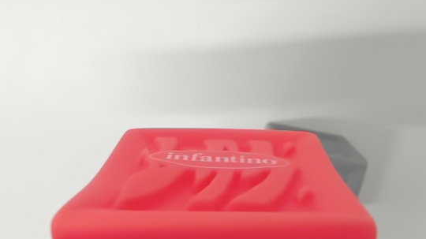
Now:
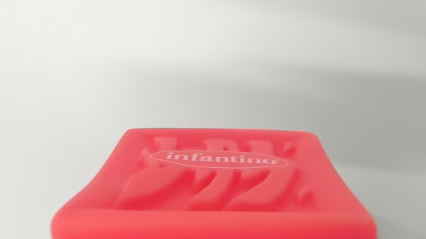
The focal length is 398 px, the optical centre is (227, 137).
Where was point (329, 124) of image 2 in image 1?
[270, 34]
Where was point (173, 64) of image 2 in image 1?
[106, 13]
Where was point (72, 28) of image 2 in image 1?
[6, 2]
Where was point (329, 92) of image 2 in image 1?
[261, 2]
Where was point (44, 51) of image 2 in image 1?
out of view
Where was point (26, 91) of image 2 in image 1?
out of view
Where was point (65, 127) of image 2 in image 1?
[27, 99]
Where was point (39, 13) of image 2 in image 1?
out of view
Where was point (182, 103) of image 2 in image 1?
[126, 49]
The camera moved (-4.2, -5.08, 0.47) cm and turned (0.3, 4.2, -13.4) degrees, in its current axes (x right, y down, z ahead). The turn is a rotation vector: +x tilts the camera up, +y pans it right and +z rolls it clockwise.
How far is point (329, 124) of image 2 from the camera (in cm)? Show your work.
Same point in image 1: (270, 34)
Lens distortion: small
Without the rotation = (270, 34) rotated by (-0.3, -4.2, 13.4) degrees = (263, 46)
Shift in y = 46 - 124 = -78 px
Pixels from centre = 46 - 137 = -91 px
Depth = (focal length * move down - pixels from centre * move ahead) / shift = (398 * (-5.08) - (-91) * 0.47) / (-78) = (-2021.84 - (-42.77)) / (-78) = -1979.07 / (-78) = 25.4 cm
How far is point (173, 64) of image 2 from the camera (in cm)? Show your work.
Same point in image 1: (106, 13)
Lens distortion: small
Without the rotation = (106, 13) rotated by (-0.3, -4.2, 13.4) degrees = (107, -16)
Shift in y = -16 - 64 = -80 px
Pixels from centre = -16 - 137 = -153 px
Depth = (focal length * move down - pixels from centre * move ahead) / shift = (398 * (-5.08) - (-153) * 0.47) / (-80) = (-2021.84 - (-71.91)) / (-80) = -1949.93 / (-80) = 24.4 cm
